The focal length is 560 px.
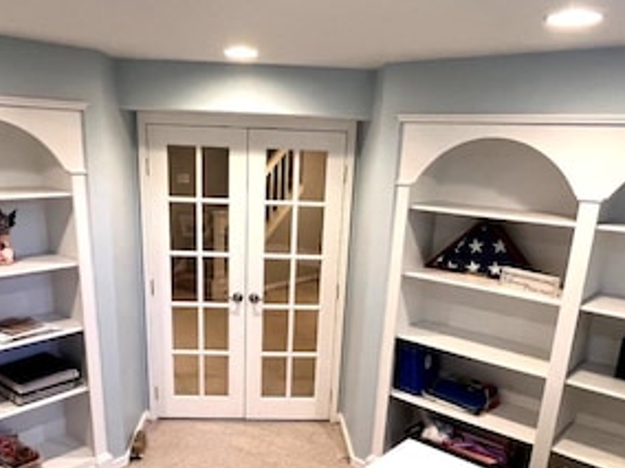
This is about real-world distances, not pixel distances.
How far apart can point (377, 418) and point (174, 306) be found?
1.53 metres

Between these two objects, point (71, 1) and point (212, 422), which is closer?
point (71, 1)

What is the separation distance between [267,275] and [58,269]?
1.29 m

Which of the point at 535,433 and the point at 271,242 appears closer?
the point at 535,433

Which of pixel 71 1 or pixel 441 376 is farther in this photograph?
pixel 441 376

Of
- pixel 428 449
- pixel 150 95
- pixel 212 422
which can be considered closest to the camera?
pixel 428 449

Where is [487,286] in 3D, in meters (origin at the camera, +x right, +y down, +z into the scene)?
(0.88, 0.30, 2.88)

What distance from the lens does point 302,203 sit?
12.1 feet

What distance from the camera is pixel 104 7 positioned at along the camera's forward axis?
1.99 m

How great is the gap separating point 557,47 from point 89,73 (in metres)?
2.14

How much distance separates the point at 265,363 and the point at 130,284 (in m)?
1.08

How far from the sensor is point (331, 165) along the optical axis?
366cm

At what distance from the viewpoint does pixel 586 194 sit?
2494 mm

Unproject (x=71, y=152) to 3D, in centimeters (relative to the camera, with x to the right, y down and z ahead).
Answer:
(-120, -37, 287)

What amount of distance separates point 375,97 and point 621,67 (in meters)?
1.27

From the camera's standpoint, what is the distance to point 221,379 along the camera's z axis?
3.88m

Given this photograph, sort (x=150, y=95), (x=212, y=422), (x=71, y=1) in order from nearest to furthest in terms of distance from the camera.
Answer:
(x=71, y=1), (x=150, y=95), (x=212, y=422)

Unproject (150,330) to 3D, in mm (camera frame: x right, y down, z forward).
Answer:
(-1094, 677, 3700)

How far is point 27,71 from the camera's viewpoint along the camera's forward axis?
2675 millimetres

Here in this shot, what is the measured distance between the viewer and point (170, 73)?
3.22 meters

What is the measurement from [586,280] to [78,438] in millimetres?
2932

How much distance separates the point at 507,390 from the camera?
3.14 metres

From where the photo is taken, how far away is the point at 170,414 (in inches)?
150
